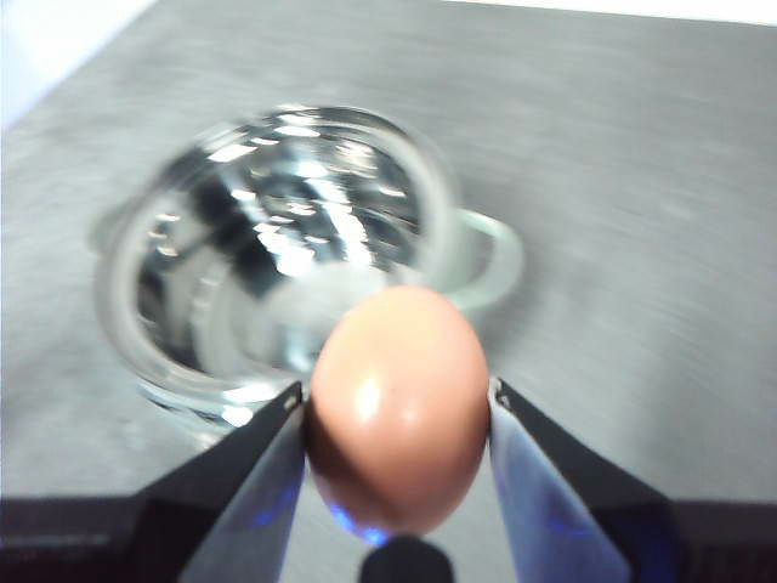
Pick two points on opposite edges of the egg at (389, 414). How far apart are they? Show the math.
Real span ≈ 3.9 cm
Endpoints: (307, 414), (488, 414)
Apparent span = 488 − 307 = 181 px
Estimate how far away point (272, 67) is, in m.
0.70
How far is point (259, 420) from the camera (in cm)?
10.5
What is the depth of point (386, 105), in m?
0.62
